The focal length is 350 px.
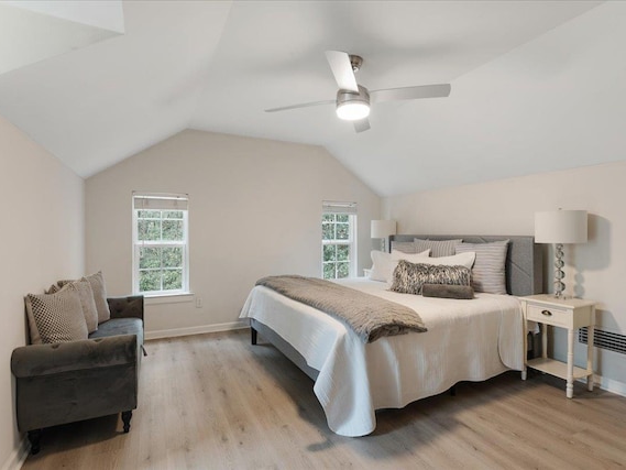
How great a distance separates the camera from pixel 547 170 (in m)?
3.22

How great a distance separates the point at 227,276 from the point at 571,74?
13.3 ft

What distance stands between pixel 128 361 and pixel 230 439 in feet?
2.63

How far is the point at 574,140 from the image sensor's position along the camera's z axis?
2.80 meters

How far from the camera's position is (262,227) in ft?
15.9

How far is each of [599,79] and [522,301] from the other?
1768 mm

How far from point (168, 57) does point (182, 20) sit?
0.37 m

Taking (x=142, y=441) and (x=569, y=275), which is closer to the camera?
(x=142, y=441)

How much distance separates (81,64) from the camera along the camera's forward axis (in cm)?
169

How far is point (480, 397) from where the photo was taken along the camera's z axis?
8.81ft

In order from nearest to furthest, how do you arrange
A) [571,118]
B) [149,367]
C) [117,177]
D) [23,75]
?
[23,75], [571,118], [149,367], [117,177]

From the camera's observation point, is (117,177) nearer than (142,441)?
No

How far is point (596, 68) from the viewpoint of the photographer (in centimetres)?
223

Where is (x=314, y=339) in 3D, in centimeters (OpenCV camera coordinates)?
(1, 76, 254)

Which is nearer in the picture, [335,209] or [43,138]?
[43,138]

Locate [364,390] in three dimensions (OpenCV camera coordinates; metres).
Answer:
(0.32, 0.95, 2.13)

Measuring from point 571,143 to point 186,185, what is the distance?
4073 mm

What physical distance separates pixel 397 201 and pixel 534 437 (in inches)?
143

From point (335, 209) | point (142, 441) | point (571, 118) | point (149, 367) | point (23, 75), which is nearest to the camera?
point (23, 75)

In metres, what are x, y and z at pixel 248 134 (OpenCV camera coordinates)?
(-0.86, -1.33, 4.68)

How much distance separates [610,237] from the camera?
2.76 meters

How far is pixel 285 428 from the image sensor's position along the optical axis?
7.63 feet

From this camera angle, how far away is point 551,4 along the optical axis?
6.18 feet
